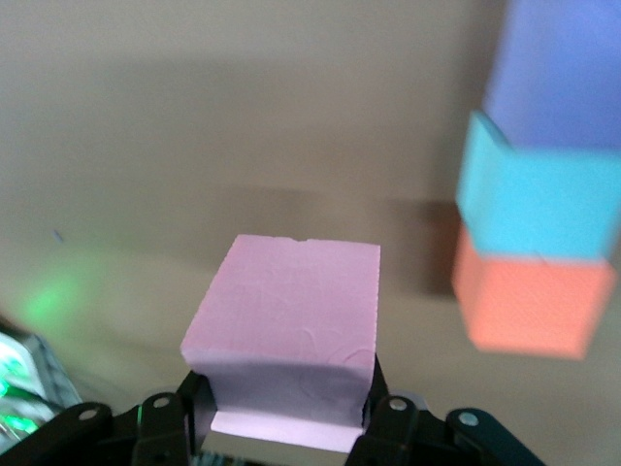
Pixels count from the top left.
Which is nearer the right edge of the frame, the orange block near x=538, y=306 or the pale pink block near x=281, y=334?
the orange block
Working right-to-left across the frame, which of the orange block near x=538, y=306 and the pale pink block near x=281, y=334 gets handled last, the orange block near x=538, y=306 or the pale pink block near x=281, y=334?
the pale pink block
Using a camera frame where z increases straight out from the lens, is the z value of the orange block near x=538, y=306 larger than that of the pale pink block near x=281, y=334?
yes
